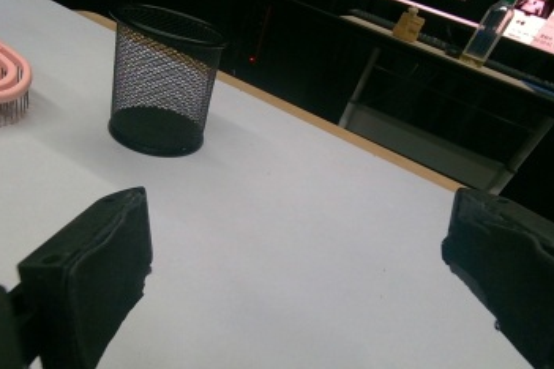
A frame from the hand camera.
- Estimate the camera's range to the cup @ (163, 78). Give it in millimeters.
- 250 millimeters
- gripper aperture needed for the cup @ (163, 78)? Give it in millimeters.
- 75 millimeters
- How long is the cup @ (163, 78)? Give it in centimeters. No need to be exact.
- 13 centimeters
